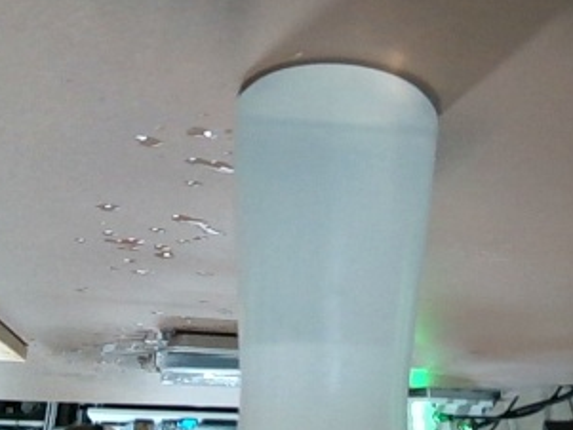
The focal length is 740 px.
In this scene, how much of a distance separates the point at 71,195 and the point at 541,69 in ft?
0.775

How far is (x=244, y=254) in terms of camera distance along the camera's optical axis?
246 mm

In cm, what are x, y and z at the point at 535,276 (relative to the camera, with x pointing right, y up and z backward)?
(16.9, -4.2, -48.6)

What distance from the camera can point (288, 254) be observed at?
9.02 inches

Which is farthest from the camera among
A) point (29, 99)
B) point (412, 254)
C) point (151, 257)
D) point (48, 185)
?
point (151, 257)

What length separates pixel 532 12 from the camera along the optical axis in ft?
0.631

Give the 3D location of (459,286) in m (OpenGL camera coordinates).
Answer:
(0.125, -0.051, -0.522)

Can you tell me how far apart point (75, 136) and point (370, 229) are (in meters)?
0.134

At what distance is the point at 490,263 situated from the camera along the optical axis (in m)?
0.457

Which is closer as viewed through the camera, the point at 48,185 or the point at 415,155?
the point at 415,155

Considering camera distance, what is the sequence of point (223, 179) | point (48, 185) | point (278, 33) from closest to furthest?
1. point (278, 33)
2. point (223, 179)
3. point (48, 185)

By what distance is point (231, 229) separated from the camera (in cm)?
40.8

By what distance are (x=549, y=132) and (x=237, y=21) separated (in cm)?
12.8

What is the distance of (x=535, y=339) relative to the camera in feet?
2.508

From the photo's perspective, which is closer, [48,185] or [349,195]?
[349,195]

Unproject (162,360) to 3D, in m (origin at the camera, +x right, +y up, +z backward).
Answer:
(-0.117, -0.140, -0.743)

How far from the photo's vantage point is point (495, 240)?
40.8 centimetres

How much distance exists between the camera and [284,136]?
238mm

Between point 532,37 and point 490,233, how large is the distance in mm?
201

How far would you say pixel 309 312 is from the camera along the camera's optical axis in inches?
8.73

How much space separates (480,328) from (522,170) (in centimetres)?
42.2

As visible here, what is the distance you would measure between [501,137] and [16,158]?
0.666 ft

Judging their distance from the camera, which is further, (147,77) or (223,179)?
(223,179)
